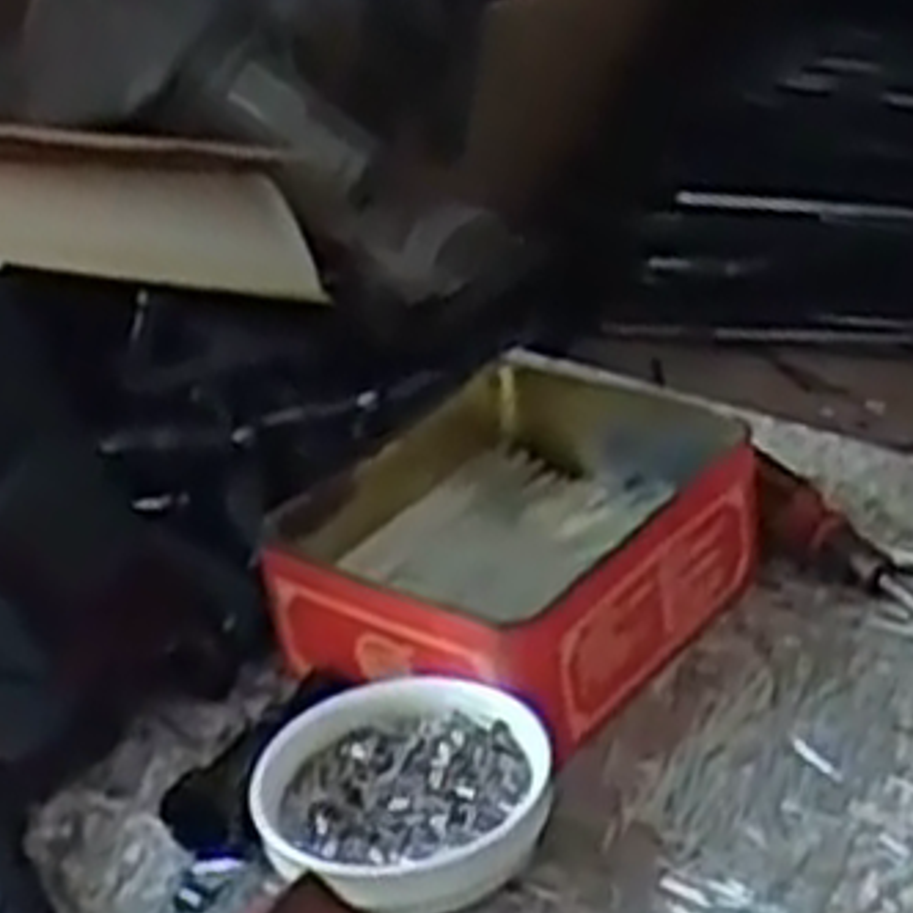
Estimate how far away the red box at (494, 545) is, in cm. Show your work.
Edges: (284, 506), (701, 634)
Real span ≈ 12.6 cm
Span in pixels = √((701 - 284)² + (634 - 506)²) = 436 px
Focal length ≈ 1940 px
Distance from the camera = focal length · real span / span in pixels = 1940 · 12.6 / 436 = 56.1 cm
